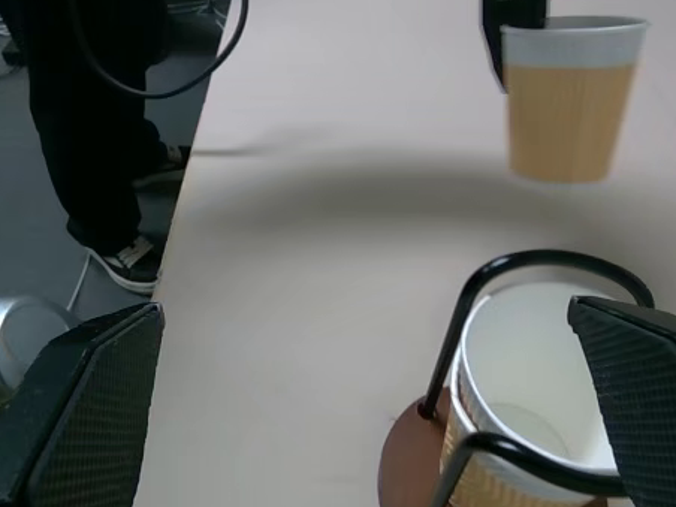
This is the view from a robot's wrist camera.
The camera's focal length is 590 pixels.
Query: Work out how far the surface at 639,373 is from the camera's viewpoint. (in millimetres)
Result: That's 87 millimetres.
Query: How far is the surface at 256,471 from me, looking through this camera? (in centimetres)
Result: The depth is 28.7 centimetres.
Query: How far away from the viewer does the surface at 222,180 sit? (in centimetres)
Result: I'd say 42.8 centimetres.
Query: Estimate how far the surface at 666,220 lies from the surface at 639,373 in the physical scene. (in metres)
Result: About 0.394 metres apart.
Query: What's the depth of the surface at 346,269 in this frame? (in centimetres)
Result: Close to 37.8 centimetres.
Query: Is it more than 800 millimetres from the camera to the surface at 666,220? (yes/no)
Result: No.
